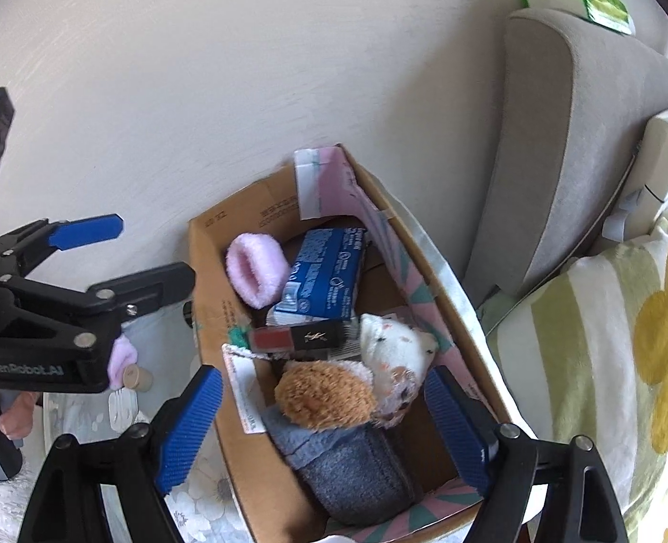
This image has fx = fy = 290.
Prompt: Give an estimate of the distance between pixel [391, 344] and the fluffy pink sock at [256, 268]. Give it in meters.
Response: Roughly 0.138 meters.

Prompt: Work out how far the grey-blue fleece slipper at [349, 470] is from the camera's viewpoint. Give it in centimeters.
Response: The camera is 15.2 centimeters from the grey-blue fleece slipper at [349, 470].

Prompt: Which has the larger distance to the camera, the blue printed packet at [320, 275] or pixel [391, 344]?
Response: That's the blue printed packet at [320, 275].

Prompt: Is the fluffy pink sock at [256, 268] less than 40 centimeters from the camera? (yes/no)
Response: yes

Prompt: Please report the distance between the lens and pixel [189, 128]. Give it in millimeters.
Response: Estimated at 189 millimeters.

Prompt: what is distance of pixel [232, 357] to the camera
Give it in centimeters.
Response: It's about 19.0 centimeters away.

